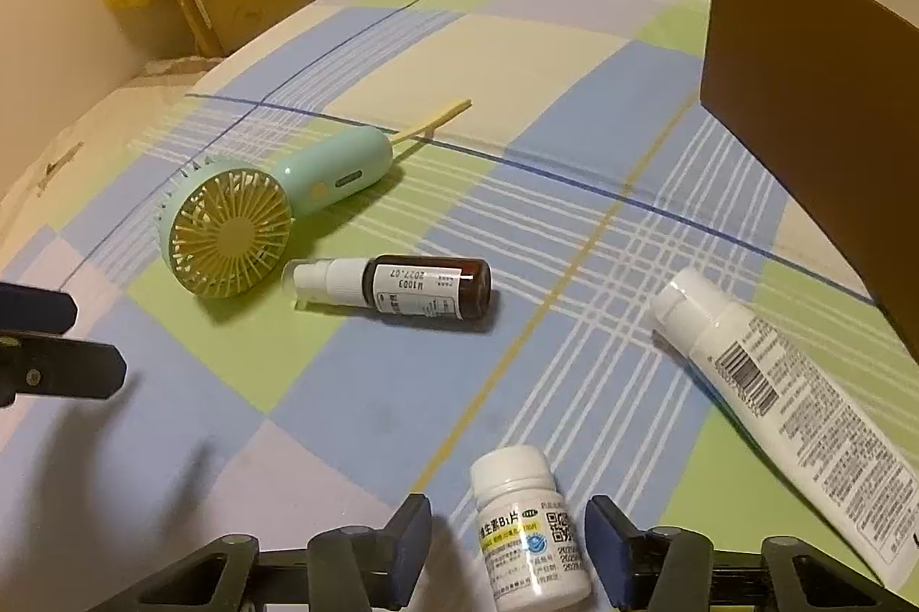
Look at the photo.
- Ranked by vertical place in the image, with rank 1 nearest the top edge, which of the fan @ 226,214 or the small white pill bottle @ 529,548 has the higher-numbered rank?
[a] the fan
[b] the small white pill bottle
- b
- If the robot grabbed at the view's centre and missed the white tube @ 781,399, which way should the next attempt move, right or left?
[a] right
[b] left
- a
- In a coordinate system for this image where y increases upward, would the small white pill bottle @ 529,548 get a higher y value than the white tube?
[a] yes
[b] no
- b
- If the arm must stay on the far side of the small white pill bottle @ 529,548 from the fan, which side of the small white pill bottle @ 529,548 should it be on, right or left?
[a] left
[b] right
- b
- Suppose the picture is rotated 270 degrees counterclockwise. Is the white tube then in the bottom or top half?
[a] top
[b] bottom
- b
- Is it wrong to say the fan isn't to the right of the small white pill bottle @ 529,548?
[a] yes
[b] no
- b
